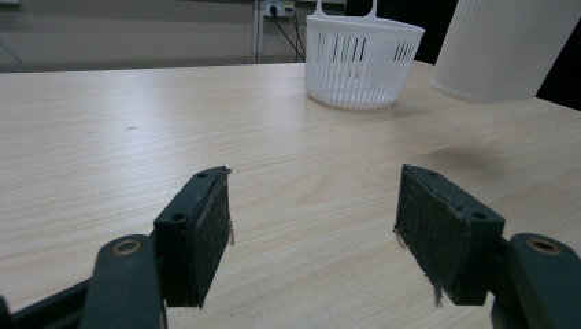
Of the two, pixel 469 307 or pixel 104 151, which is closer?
pixel 469 307

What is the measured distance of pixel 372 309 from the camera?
144 millimetres

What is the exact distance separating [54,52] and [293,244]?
4.947ft

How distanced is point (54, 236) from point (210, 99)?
0.225 meters

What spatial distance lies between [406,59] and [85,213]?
0.342m

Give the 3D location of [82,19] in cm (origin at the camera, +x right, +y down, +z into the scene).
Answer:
(-84.2, -58.6, 119.4)

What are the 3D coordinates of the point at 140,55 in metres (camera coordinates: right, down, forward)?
(-0.688, -0.500, 1.353)

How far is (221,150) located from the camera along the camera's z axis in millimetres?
255

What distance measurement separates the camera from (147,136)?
26.3 centimetres

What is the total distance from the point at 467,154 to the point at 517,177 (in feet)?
0.153

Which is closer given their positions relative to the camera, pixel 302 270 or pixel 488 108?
pixel 302 270

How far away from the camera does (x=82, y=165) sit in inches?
8.55

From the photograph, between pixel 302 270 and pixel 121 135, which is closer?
pixel 302 270

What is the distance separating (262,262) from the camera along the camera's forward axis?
0.161 m

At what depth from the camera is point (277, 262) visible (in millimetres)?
162

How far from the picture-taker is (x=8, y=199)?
0.181m

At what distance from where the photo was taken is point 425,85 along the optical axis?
1.667 feet

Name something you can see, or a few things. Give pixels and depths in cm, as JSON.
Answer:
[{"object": "white slotted basket", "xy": [359, 62], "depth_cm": 32.9}, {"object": "ribbed white bottle", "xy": [503, 47], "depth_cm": 22.7}]
